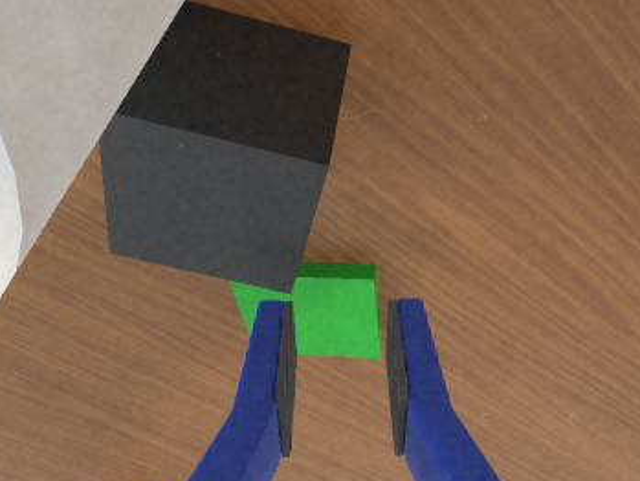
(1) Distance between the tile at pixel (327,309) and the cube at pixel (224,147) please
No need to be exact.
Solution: 11 cm
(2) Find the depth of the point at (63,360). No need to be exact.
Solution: 28 cm
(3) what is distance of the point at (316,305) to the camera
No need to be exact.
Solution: 21 cm
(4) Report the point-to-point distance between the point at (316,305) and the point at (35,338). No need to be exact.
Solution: 14 cm
